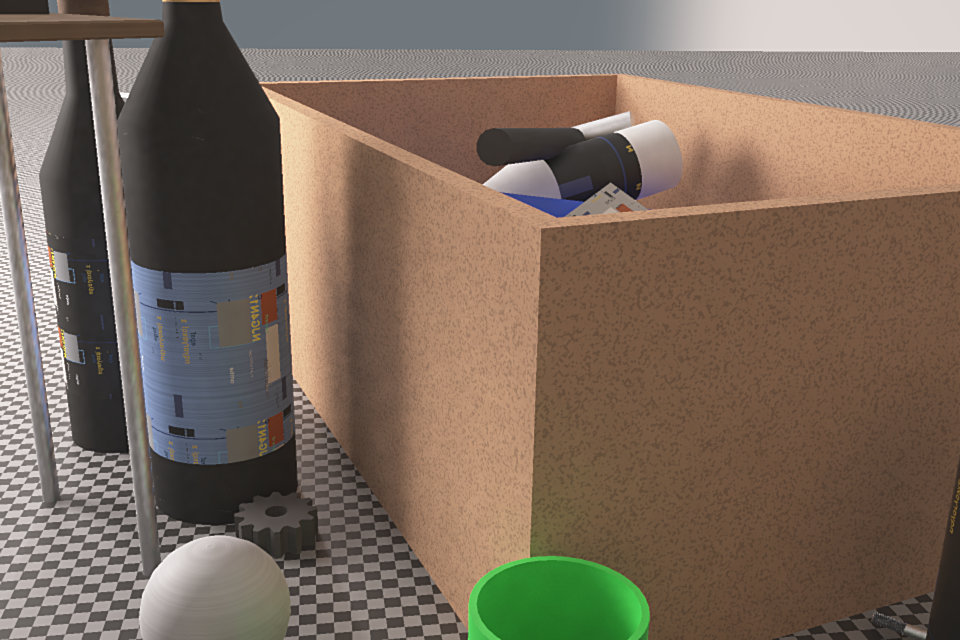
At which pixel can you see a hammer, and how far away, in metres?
[542,140], 0.732 metres

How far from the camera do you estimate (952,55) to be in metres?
5.11

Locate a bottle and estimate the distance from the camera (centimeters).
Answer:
(209, 270), 54.2 centimeters

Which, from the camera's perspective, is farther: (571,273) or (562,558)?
(562,558)

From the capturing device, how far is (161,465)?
0.59m

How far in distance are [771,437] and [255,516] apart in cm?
29.1

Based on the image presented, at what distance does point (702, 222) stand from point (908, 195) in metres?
0.11

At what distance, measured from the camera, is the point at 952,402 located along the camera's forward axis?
49.6cm

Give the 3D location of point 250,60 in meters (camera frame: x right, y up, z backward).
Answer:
(-0.943, 1.066, -4.091)

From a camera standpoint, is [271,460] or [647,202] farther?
[647,202]

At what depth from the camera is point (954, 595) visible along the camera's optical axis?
43.1 centimetres

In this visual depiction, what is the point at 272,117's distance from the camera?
55.1 cm

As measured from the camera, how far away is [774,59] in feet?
15.15

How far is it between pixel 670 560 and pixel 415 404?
0.16 meters

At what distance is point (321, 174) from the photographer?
0.66 metres

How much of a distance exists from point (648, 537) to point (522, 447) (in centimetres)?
7.8

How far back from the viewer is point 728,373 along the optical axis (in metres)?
0.43

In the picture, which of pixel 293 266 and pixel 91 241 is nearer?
pixel 91 241

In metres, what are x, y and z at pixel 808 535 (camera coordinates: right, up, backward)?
(0.159, -0.104, -0.482)
